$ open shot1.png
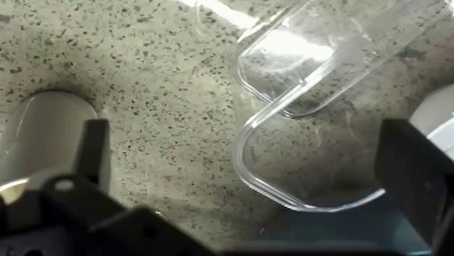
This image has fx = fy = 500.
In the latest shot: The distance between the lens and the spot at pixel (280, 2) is 34.0 centimetres.
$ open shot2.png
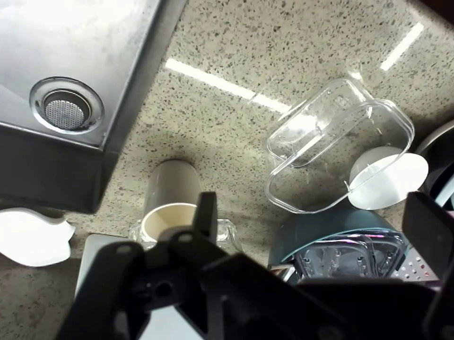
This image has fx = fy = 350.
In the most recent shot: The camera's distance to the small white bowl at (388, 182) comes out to 50.3 centimetres.
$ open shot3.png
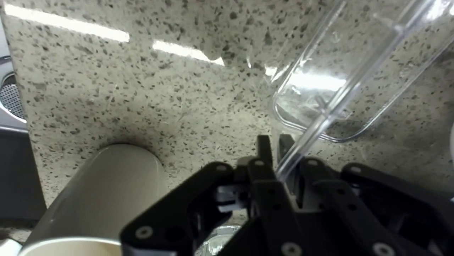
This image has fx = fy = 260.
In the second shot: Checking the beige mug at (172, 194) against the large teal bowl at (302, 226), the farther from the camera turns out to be the large teal bowl.
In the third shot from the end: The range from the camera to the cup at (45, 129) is 31.1 centimetres.
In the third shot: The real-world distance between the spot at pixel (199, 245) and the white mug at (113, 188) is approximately 11.2 centimetres.
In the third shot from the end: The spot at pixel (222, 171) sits 45.0 centimetres from the camera.
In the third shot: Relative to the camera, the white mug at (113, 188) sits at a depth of 17.9 centimetres.
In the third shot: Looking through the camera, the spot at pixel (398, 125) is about 22.6 centimetres away.
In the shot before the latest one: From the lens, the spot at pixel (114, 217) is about 56.6 centimetres away.
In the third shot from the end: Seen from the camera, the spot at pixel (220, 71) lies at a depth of 37.1 centimetres.
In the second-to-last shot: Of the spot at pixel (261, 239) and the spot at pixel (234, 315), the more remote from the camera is the spot at pixel (261, 239).
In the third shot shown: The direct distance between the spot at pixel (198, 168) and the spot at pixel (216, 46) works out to 12.1 centimetres.
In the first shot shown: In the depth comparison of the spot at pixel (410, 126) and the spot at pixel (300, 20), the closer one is the spot at pixel (410, 126).
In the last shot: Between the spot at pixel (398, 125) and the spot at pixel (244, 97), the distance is 13.9 centimetres.
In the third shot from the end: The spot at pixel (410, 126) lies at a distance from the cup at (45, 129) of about 23.0 centimetres.
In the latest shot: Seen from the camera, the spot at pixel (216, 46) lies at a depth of 17.9 centimetres.
